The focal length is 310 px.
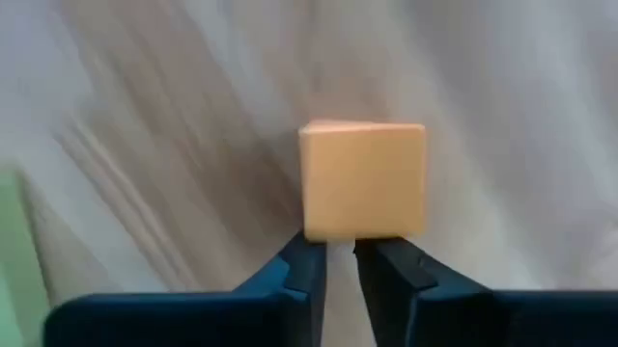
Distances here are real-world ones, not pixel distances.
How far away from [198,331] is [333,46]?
9.3 centimetres

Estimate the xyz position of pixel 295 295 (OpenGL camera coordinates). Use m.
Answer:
(-0.003, -0.022, -0.056)

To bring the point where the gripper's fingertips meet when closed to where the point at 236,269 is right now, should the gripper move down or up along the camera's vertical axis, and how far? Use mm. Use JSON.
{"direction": "down", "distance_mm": 18}

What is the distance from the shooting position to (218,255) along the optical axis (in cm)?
11.9

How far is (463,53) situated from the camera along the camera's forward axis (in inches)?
4.18

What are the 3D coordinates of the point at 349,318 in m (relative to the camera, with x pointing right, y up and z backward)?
(0.014, -0.058, -0.127)

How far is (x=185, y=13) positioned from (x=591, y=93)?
142 mm

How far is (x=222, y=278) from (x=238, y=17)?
0.093 m

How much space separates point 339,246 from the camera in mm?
120

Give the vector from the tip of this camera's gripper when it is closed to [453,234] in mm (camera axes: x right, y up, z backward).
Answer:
(42, -5, -11)

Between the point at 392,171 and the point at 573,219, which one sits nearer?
the point at 392,171

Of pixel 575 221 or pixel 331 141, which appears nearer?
pixel 331 141

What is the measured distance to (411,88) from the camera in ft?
0.354

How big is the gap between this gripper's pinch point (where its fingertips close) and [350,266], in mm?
22

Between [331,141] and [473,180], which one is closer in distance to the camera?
[331,141]

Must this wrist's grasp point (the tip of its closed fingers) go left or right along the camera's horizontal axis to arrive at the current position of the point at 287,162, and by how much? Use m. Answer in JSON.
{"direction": "left", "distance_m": 0.021}

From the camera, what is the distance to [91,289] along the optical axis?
0.120m

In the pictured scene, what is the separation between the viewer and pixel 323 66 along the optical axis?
0.105 meters

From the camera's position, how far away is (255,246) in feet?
0.388

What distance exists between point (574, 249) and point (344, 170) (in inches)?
4.23

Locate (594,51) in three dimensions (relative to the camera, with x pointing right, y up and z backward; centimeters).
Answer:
(9.6, 4.2, -10.7)

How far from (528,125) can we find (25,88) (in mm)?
173

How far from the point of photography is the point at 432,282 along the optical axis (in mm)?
61

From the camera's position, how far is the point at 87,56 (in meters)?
0.102
